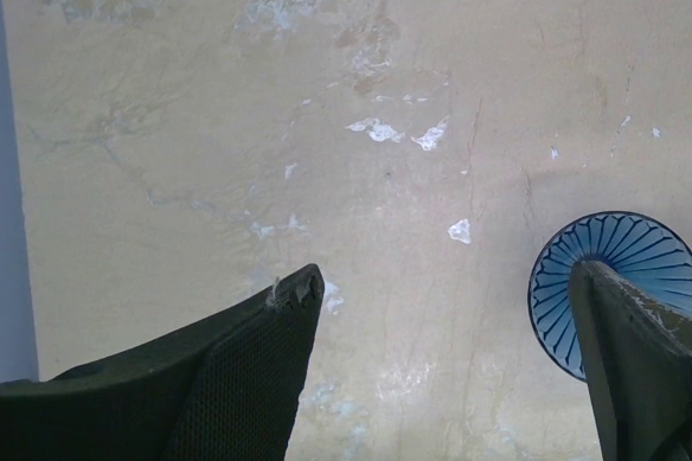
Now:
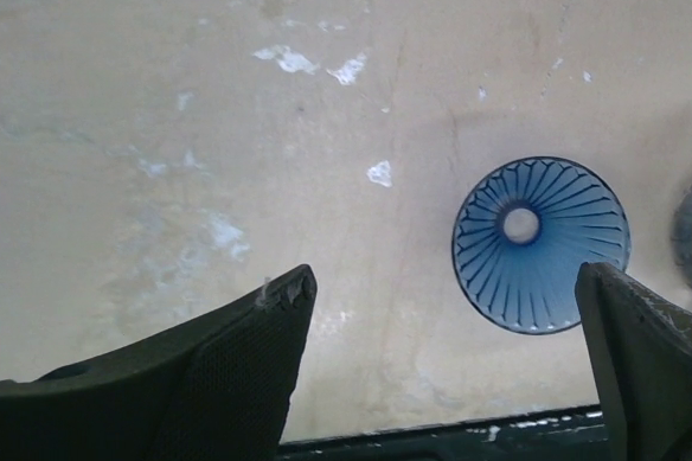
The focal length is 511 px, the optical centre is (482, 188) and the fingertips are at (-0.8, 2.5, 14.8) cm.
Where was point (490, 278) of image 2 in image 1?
[567, 330]
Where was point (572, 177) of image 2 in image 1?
[644, 230]
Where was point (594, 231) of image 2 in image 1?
[669, 284]
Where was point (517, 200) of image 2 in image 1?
[591, 254]
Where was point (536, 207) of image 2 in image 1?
[610, 261]
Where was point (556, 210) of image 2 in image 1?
[630, 263]
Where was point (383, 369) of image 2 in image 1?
[465, 421]
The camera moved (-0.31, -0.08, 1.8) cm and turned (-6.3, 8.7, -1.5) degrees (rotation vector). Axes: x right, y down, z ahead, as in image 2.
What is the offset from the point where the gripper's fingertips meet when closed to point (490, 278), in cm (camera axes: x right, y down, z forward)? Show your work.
Same point in image 1: (567, 330)
Lens distortion: small
With the camera's turn undone = (567, 330) rotated by (6.3, -8.7, 1.5) degrees = (485, 271)
Disparity in y = 271 - 278 = -7 px, too small to triangulate
Estimated depth: about 29.1 cm
Right of the camera = (x - centre x) * depth / focal length = (490 - 482) * 29.1 / 511 = 0.5 cm
Down from the camera = (y - centre y) * depth / focal length = (278 - 188) * 29.1 / 511 = 5.1 cm
Offset = (right, down, depth) - fingertips = (0.5, 5.1, 29.1) - (-0.8, 2.5, 14.8) = (1.3, 2.6, 14.3) cm
Between the fingers? no
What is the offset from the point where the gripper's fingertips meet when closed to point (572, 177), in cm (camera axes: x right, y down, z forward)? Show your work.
Same point in image 1: (644, 230)
Lens distortion: small
With the camera's turn undone = (644, 230) rotated by (6.3, -8.7, 1.5) degrees = (561, 176)
Disparity in x = 561 - 572 = -11 px
Pixels from centre = 561 - 482 = 79 px
Depth = (focal length * move right - pixels from centre * move ahead) / disparity = (511 * (-0.31) - 79 * 1.8) / (-11) = (-158.41 - 142.2) / (-11) = -300.61 / (-11) = 27.3 cm
Right of the camera = (x - centre x) * depth / focal length = (572 - 482) * 27.3 / 511 = 4.8 cm
Down from the camera = (y - centre y) * depth / focal length = (177 - 188) * 27.3 / 511 = -0.6 cm
Offset = (right, down, depth) - fingertips = (4.8, -0.6, 27.3) - (-0.8, 2.5, 14.8) = (5.6, -3.1, 12.5) cm
Between the fingers? no
